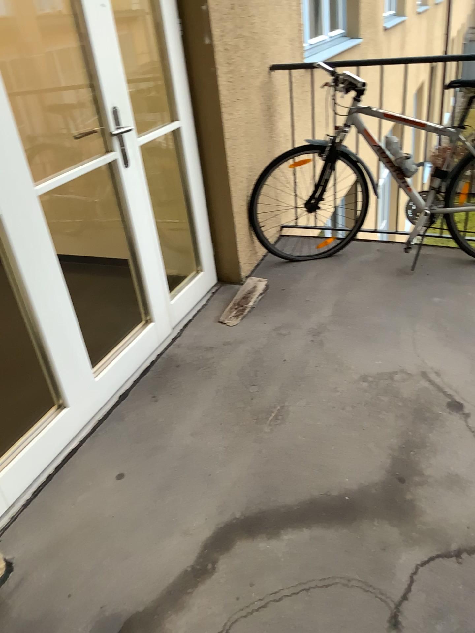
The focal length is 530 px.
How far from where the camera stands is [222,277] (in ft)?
9.67

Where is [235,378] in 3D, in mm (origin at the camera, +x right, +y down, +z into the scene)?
(-6, 294, 2248)

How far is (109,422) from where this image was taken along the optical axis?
2080mm

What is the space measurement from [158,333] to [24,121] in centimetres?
176

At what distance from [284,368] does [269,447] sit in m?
0.47

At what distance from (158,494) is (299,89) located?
2.45 m

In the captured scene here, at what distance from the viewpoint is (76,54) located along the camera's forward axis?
283cm

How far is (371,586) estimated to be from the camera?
1.40m

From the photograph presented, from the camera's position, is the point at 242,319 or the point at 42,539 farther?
the point at 242,319

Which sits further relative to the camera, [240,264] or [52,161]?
[52,161]

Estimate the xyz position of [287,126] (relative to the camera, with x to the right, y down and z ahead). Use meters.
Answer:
(0.31, -1.11, 3.17)

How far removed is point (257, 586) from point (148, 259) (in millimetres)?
1377

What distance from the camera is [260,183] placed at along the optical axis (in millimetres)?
2875

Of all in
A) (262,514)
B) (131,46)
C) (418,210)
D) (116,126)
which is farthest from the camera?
(418,210)

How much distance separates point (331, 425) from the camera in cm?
194

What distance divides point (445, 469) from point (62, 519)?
1248 mm

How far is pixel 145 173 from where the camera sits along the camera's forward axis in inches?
117

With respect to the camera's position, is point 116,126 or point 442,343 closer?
point 116,126

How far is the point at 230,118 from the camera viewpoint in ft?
8.69

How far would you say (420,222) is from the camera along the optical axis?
2869 millimetres

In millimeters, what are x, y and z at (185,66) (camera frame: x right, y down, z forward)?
(-243, -1161, 2508)

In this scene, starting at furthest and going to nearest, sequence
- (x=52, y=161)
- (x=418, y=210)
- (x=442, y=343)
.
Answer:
(x=52, y=161) > (x=418, y=210) > (x=442, y=343)

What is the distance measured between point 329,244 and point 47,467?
2067 millimetres
